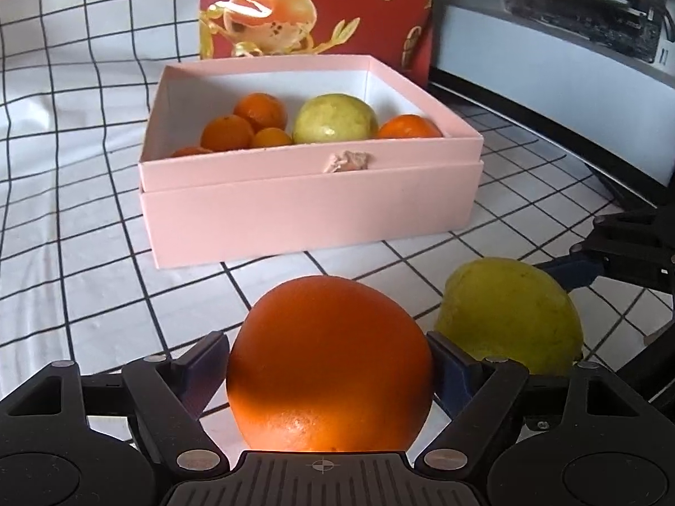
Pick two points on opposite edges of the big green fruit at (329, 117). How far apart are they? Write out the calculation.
Real size ~ 5.8 cm
Opposite edges: (296, 119), (375, 115)
Size in pixels = sqrt((375 - 296)**2 + (119 - 115)**2) = 79 px
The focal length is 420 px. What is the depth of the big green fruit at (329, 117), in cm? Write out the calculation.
Distance = focal length * real size / size in pixels = 420 * 5.8 / 79 = 30.8 cm
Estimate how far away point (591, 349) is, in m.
0.20
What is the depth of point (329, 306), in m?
0.12
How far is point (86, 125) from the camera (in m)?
0.33
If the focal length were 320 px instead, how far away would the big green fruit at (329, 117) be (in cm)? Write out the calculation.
Distance = focal length * real size / size in pixels = 320 * 5.8 / 79 = 23.5 cm
